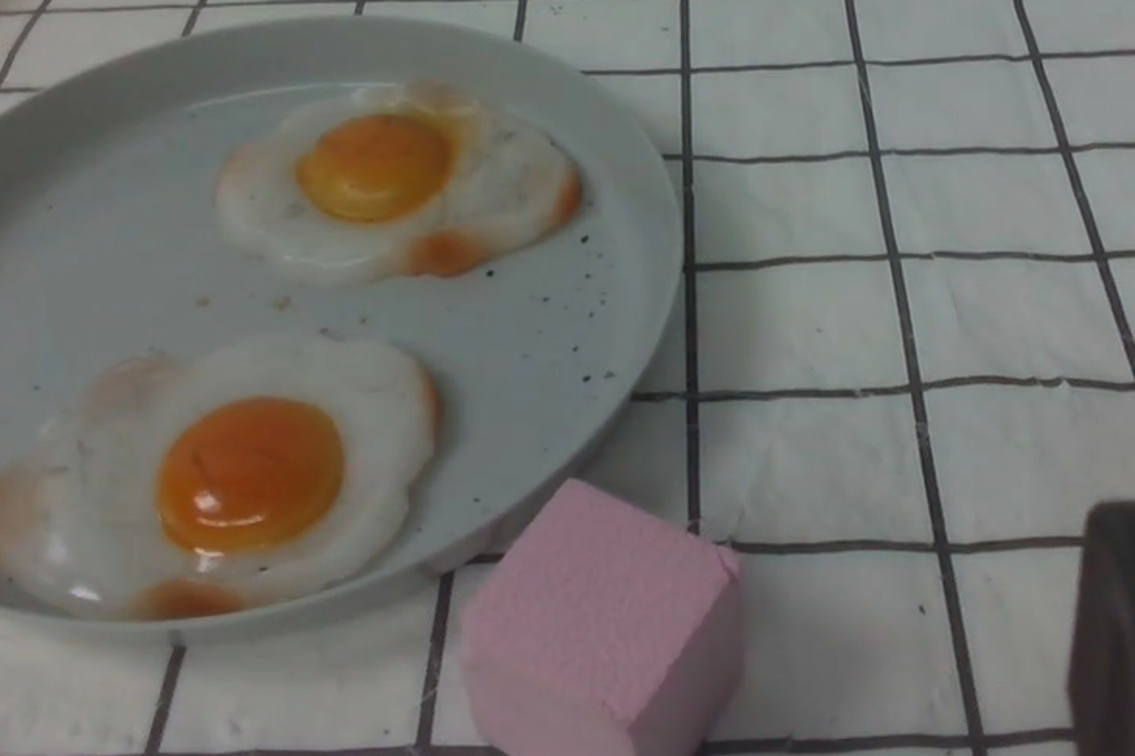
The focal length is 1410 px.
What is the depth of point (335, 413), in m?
0.293
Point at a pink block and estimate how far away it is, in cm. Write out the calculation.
Position in the image: (599, 633)
Edges: (485, 582), (720, 710)
Size in pixels = √((720 − 485)² + (710 − 582)²) = 268 px
Actual size ≈ 4.6 cm
Distance = focal length × actual size ÷ size in pixels = 1410 × 4.6 ÷ 268 = 24.2 cm
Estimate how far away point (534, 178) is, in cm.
34.7
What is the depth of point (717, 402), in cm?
30.1
